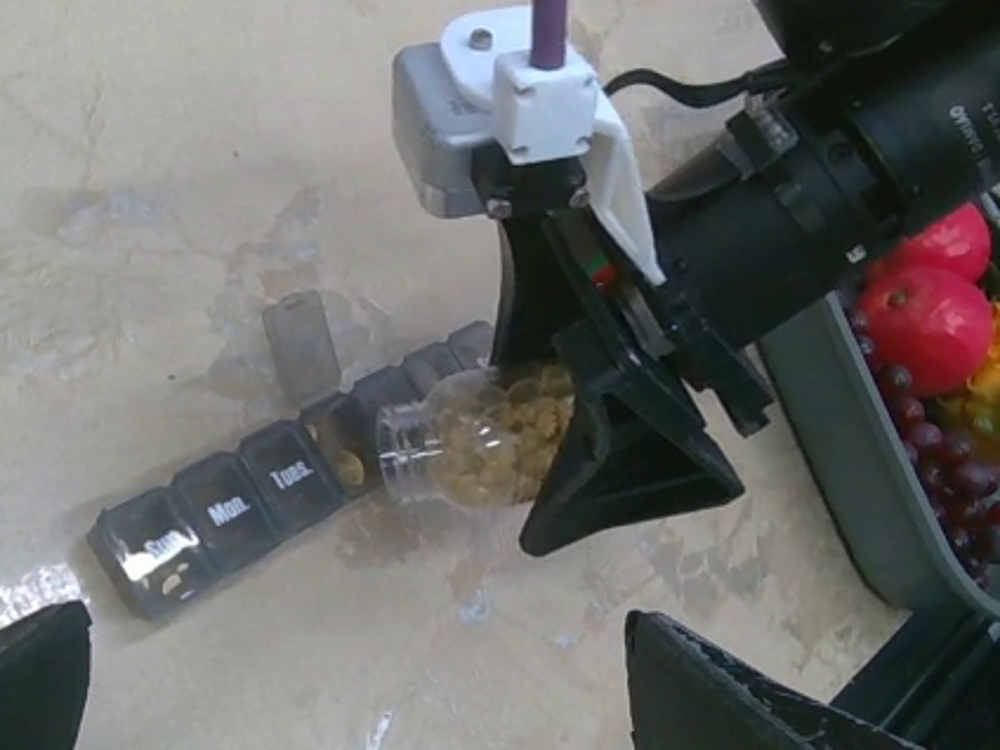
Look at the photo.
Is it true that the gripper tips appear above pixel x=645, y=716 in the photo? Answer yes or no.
yes
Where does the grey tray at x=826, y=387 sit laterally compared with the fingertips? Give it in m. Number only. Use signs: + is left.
-0.244
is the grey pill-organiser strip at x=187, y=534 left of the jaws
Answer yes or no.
yes
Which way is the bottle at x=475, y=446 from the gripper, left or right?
right
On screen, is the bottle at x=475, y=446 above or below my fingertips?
above
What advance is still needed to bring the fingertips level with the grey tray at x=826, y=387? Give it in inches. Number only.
11.5
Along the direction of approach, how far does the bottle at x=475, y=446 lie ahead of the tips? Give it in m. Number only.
0.133
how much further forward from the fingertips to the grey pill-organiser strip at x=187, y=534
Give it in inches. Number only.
4.3
